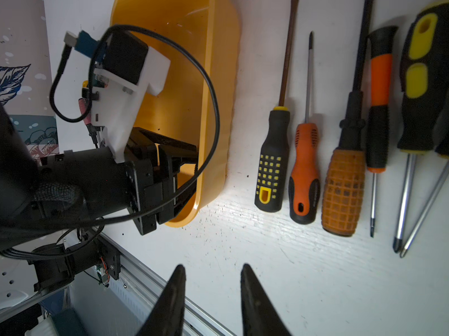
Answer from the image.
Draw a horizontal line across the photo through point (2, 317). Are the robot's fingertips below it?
No.
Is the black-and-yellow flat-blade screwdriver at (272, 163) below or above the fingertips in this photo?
Above.
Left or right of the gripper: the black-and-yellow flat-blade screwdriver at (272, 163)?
Right.
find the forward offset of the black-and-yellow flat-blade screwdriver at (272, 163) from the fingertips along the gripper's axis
0.10 m.
